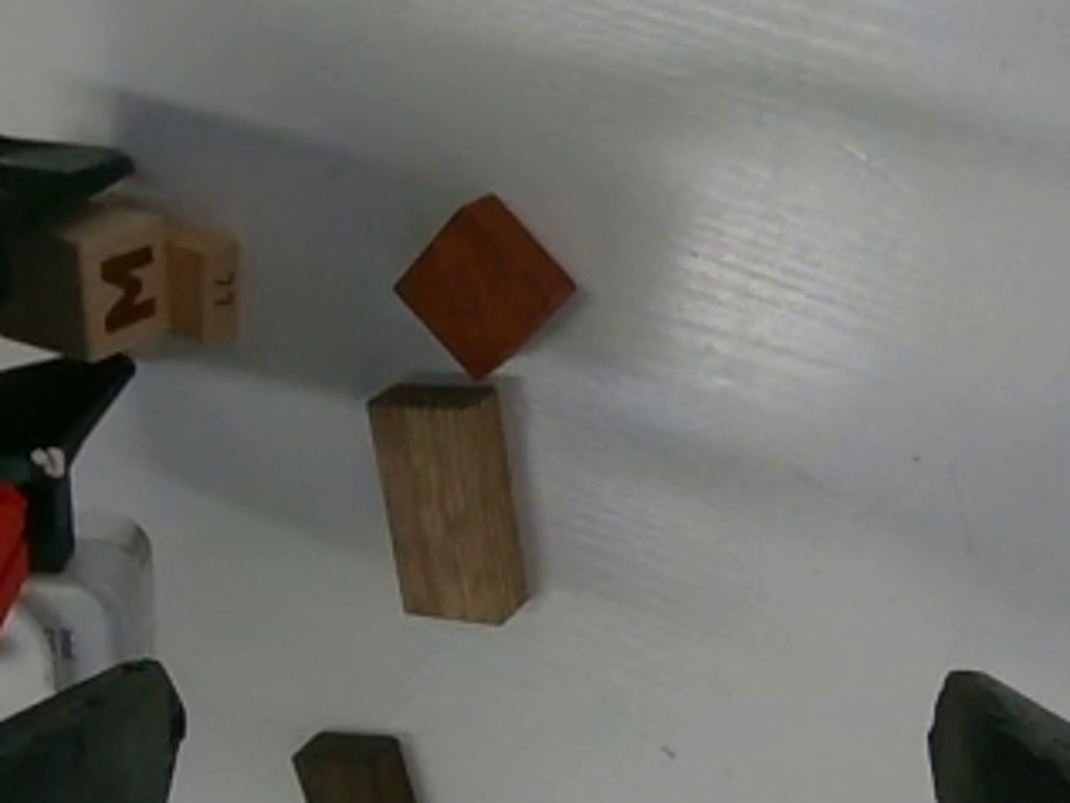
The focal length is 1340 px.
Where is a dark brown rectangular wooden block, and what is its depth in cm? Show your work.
Position in the image: (438, 431)
Endpoints: (430, 387), (469, 621)
Apparent size = sqrt((469 - 430)^2 + (621 - 387)^2) = 237 px
Real size ≈ 6.1 cm
Depth = focal length * real size / apparent size = 1340 * 6.1 / 237 = 34.5 cm
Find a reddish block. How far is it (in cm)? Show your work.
Position in the image: (482, 282)
Endpoints: (438, 234), (530, 338)
Apparent size = sqrt((530 - 438)^2 + (338 - 234)^2) = 139 px
Real size ≈ 3.1 cm
Depth = focal length * real size / apparent size = 1340 * 3.1 / 139 = 29.9 cm
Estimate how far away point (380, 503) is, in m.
0.36
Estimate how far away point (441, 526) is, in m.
0.33
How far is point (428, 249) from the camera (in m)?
0.30
